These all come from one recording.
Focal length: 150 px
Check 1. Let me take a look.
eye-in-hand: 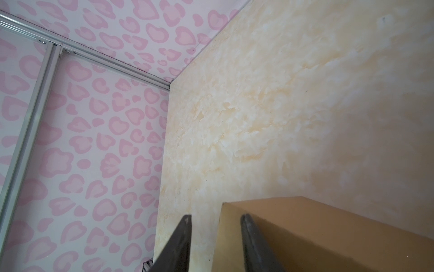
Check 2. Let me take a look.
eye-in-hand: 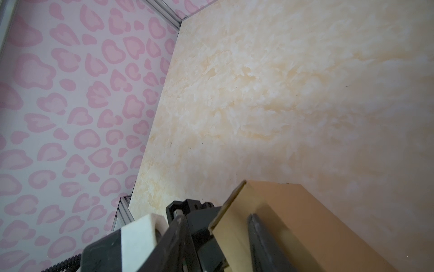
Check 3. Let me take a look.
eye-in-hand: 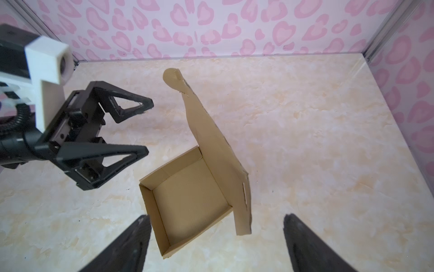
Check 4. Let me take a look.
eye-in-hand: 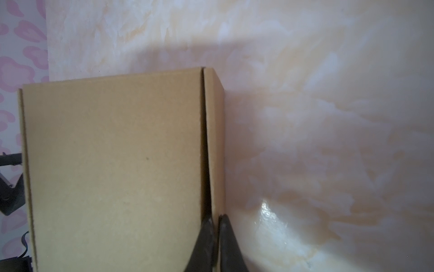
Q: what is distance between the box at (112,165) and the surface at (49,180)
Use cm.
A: 6.1
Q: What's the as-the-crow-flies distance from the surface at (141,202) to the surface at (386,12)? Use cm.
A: 17.0
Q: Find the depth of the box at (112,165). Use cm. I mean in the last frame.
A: 10.0
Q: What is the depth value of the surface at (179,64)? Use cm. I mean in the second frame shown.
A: 53.7
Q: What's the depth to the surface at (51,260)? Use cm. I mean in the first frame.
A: 46.1
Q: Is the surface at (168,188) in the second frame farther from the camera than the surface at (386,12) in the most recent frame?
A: yep
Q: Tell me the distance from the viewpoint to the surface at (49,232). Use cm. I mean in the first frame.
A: 46.7
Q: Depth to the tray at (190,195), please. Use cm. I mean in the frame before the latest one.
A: 36.6
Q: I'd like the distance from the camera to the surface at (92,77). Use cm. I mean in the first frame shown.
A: 58.7
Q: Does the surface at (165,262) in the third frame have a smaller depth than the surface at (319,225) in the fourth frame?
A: nope
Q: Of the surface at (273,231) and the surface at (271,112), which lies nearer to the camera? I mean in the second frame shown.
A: surface at (273,231)
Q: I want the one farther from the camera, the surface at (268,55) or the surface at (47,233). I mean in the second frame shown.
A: surface at (47,233)
